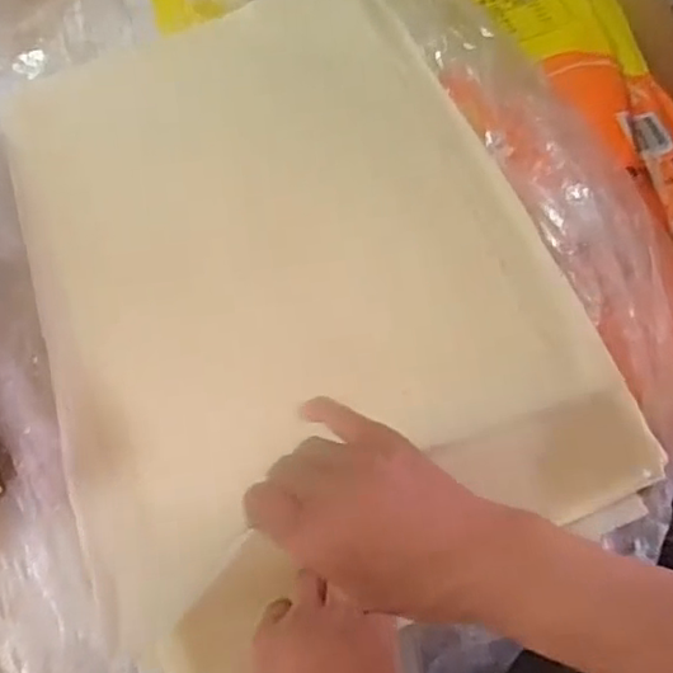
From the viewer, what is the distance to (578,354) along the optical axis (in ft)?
1.624

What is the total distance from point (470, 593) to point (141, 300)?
318 millimetres

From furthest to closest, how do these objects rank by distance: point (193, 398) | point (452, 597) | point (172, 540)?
point (193, 398) → point (172, 540) → point (452, 597)

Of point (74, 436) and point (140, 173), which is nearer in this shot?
point (74, 436)

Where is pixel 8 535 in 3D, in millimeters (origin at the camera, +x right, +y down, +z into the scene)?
(-197, 115, 446)

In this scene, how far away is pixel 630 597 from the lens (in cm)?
32.7

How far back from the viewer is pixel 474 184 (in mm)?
551

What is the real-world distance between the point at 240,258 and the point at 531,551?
1.048 ft

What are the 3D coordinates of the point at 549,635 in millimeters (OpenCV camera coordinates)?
(87, 120, 321)

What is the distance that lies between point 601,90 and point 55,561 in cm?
51.5

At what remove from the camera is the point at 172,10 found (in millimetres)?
605

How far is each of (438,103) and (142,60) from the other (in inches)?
10.14

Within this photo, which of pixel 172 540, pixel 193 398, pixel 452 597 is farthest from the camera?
pixel 193 398

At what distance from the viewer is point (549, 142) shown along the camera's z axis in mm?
527

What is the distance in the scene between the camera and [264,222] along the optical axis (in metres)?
0.577

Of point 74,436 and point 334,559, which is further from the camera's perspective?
point 74,436

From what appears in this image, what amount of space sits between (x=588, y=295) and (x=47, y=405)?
0.374 metres

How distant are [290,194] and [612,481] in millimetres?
313

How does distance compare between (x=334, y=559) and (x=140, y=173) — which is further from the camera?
(x=140, y=173)

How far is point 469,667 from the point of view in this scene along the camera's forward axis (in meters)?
0.520

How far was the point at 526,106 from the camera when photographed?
0.550m

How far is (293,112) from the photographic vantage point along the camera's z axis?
0.601 m

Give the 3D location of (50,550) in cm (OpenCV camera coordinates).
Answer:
(-17.0, 12.3, 44.2)
